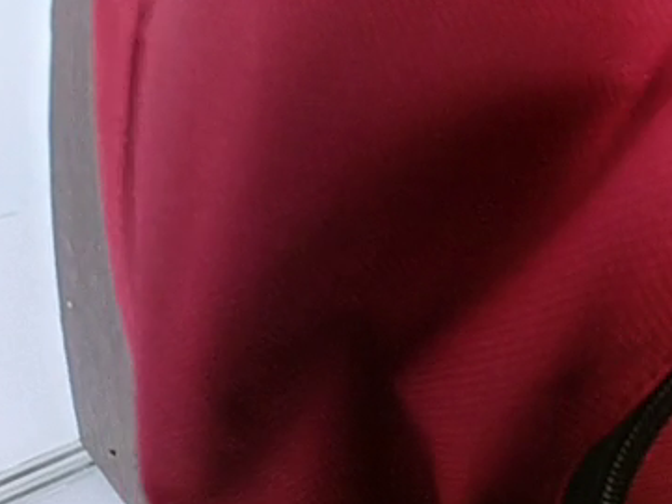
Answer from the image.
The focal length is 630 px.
- foreground pick, pixel (215, 417) vs pixel (503, 408): Pixel (503, 408).
- pixel (112, 90) camera distance: 17.1 cm.
- pixel (30, 112) depth (from camera): 48.2 cm.
- pixel (105, 281) observed depth: 44.3 cm.
- farther object (pixel (306, 361) | pixel (555, 478)): Pixel (306, 361).
